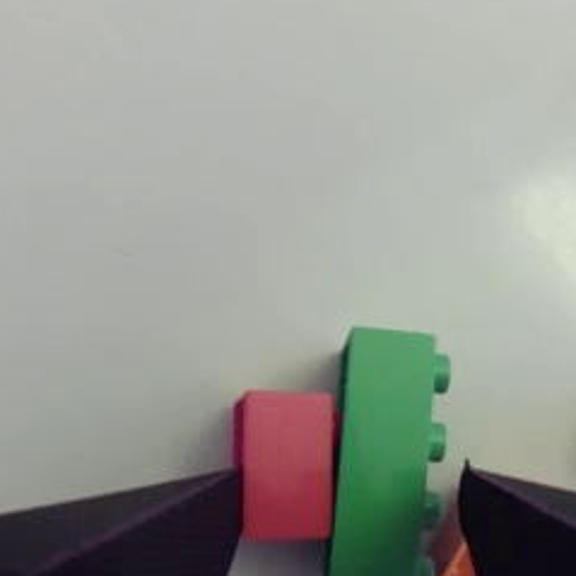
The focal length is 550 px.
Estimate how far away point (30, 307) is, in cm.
14.5
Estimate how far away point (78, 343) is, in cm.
14.4
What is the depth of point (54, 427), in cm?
13.9
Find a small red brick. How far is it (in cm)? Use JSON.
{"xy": [283, 461], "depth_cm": 12.2}
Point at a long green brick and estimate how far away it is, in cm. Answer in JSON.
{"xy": [379, 500], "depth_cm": 12.5}
